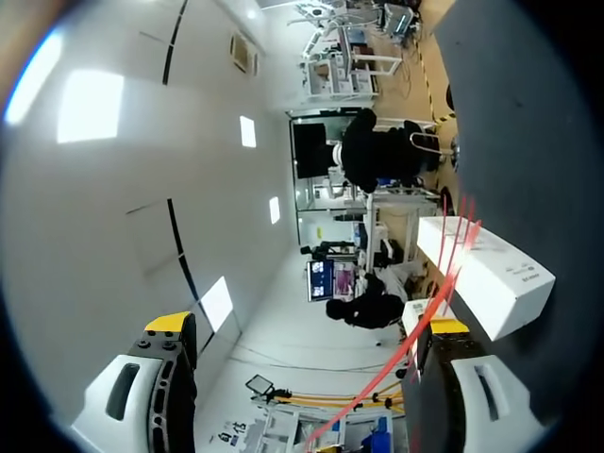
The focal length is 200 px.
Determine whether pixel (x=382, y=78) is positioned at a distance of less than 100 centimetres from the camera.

No

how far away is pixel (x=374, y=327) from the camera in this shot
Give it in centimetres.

Around 172.3 centimetres.

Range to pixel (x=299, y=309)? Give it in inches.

About 139.7 inches.

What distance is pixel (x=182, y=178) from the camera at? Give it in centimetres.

Roughly 180.8 centimetres from the viewpoint.

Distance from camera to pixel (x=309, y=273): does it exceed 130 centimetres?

Yes

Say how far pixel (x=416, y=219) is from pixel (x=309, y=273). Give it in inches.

approx 60.9 inches

